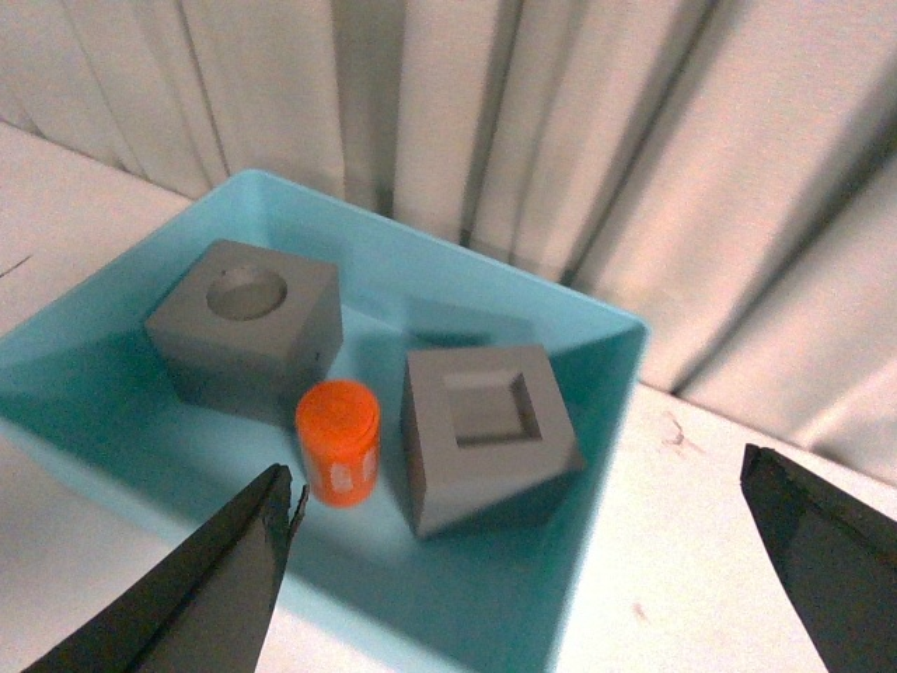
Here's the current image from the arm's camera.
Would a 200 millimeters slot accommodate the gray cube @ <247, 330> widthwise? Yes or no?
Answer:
Yes
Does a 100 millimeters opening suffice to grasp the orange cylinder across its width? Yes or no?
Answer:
Yes
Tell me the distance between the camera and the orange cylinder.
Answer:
315 millimeters, roughly.
